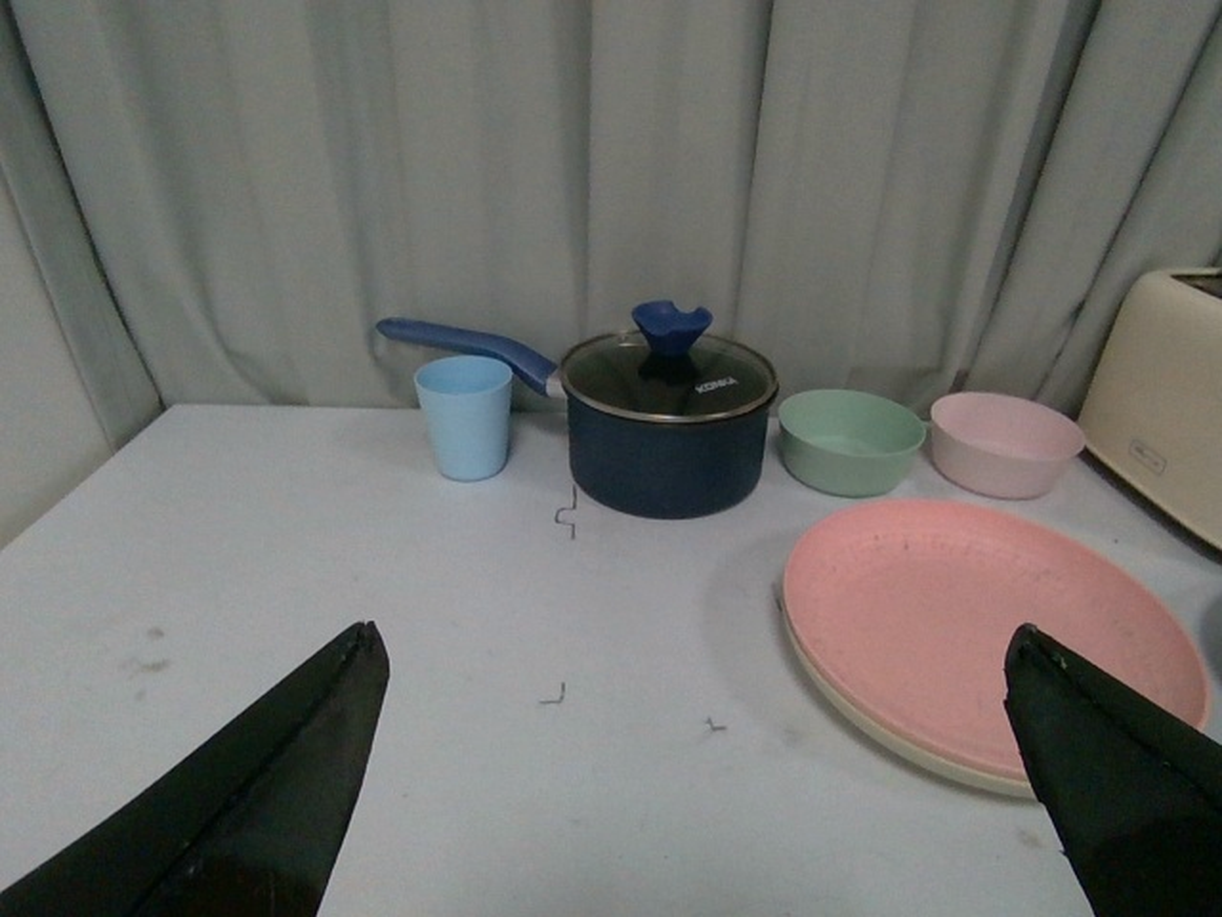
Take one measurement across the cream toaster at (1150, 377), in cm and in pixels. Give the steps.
True span ≈ 18.1 cm
Edges: (1150, 274), (1150, 501)
Apparent span = 501 - 274 = 227 px
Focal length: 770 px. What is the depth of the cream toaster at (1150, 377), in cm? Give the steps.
Distance from the camera = focal length × true span / apparent span = 770 × 18.1 / 227 = 61.4 cm
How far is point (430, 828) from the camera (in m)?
0.356
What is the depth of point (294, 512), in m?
0.577
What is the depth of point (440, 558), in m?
0.533
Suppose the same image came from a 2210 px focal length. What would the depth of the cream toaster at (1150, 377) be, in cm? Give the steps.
Distance from the camera = focal length × true span / apparent span = 2210 × 18.1 / 227 = 176.2 cm
